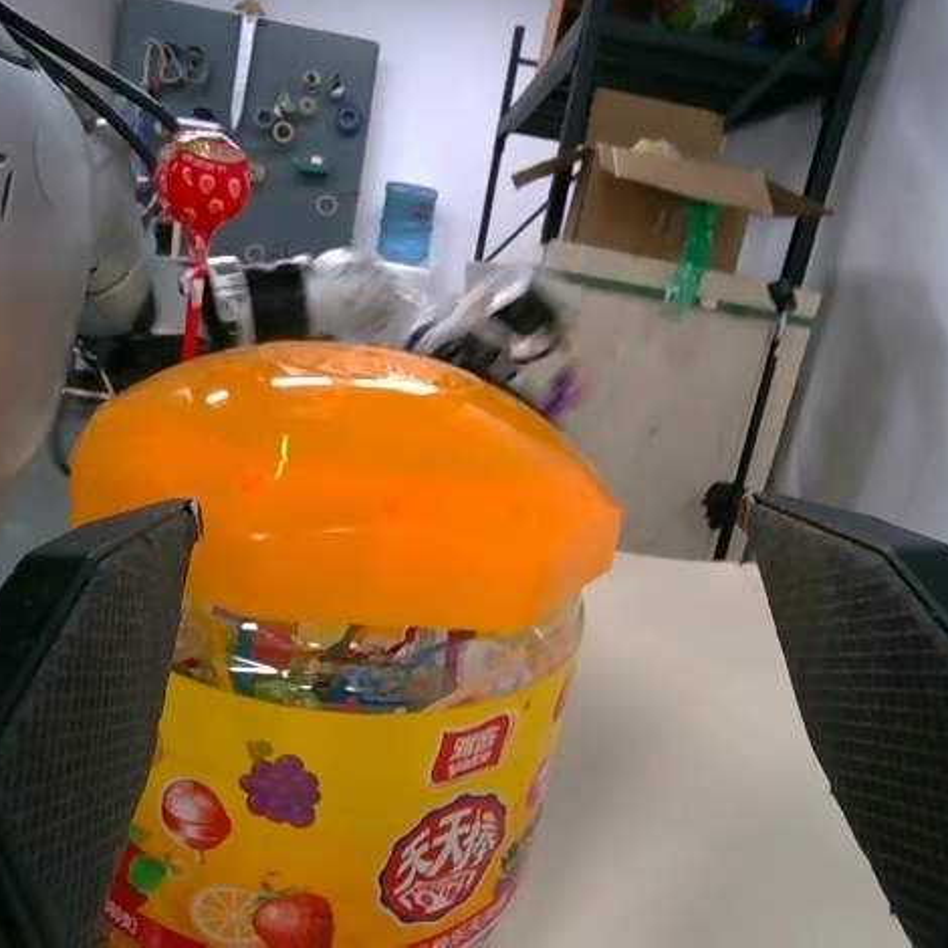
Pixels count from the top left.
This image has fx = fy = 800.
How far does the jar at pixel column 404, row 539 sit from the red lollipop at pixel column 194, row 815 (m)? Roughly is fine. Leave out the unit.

0.08

